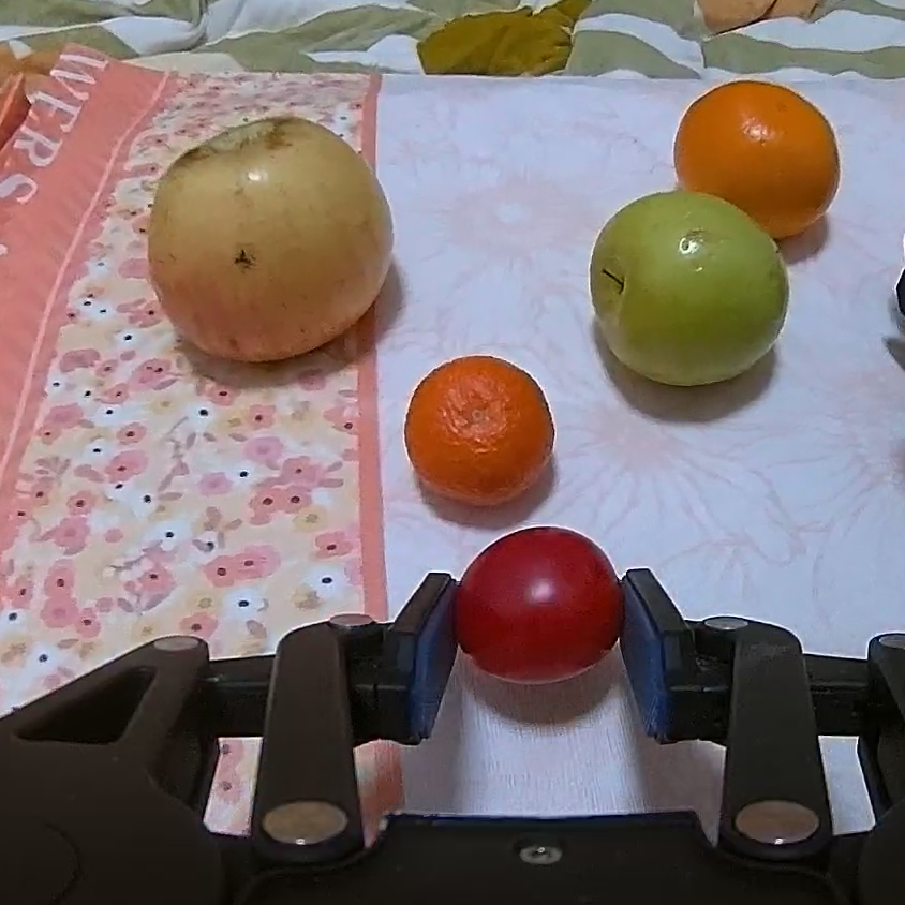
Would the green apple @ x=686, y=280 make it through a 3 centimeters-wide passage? no
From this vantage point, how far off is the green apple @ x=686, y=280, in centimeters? 19.7 centimeters
